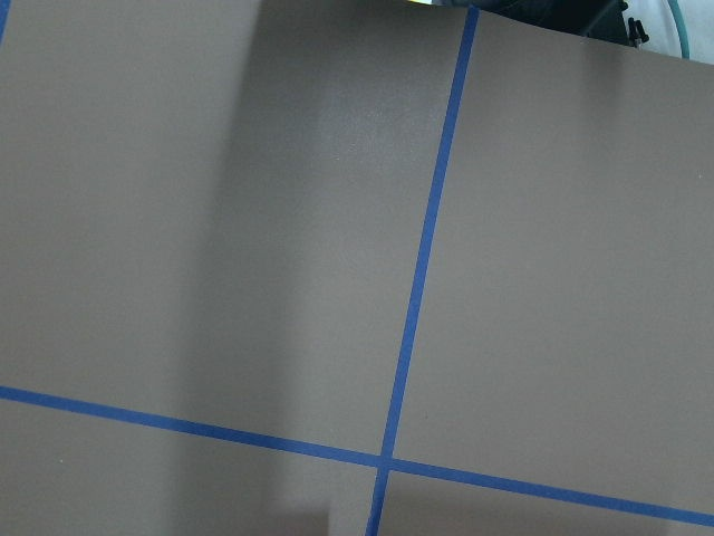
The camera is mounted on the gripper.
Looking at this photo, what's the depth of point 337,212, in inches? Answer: approximately 17in
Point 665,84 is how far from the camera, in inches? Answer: approximately 18in
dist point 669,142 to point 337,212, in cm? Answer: approximately 30cm
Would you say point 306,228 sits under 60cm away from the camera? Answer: yes
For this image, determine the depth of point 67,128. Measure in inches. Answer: approximately 17in
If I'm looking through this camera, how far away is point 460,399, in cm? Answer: approximately 44cm
